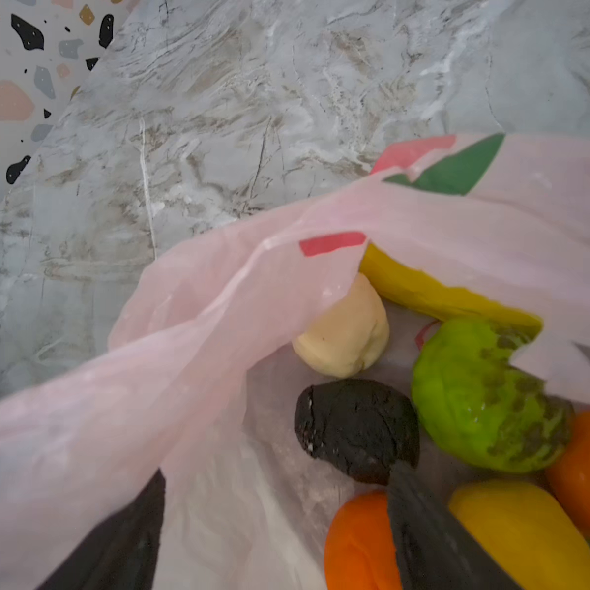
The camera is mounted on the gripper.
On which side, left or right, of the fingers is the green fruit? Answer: right
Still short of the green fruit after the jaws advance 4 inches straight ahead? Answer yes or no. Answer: No.
